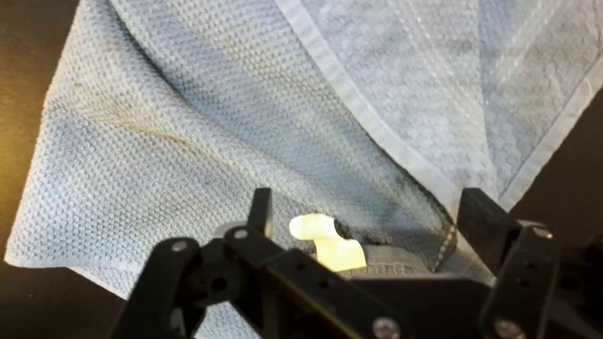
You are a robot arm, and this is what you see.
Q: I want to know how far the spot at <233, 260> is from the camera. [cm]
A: Around 11.0 centimeters.
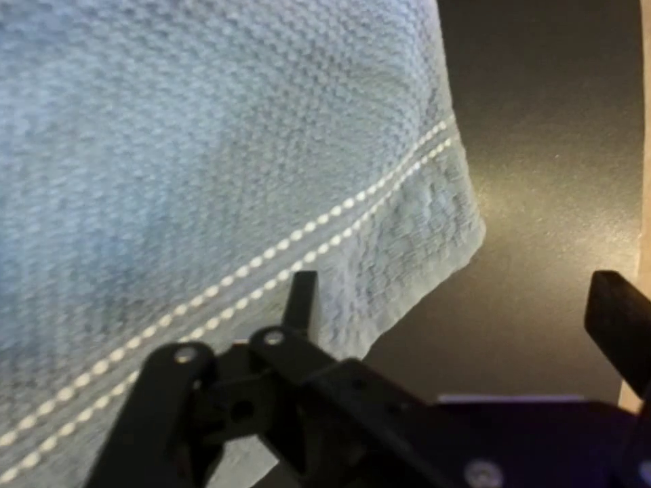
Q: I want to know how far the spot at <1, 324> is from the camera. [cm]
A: Around 13.7 centimeters.
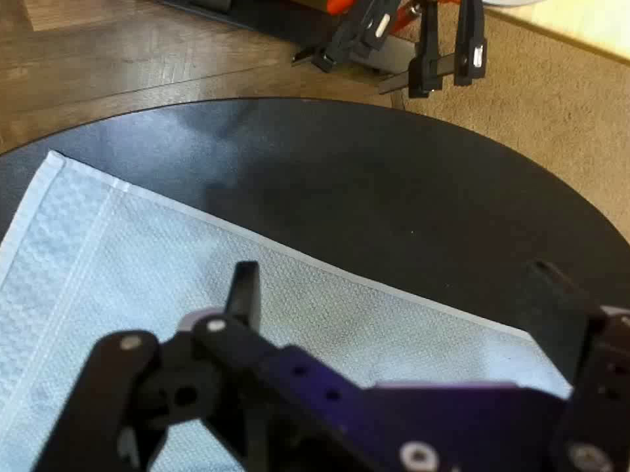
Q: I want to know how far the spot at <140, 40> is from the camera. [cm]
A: Around 99.2 centimeters.
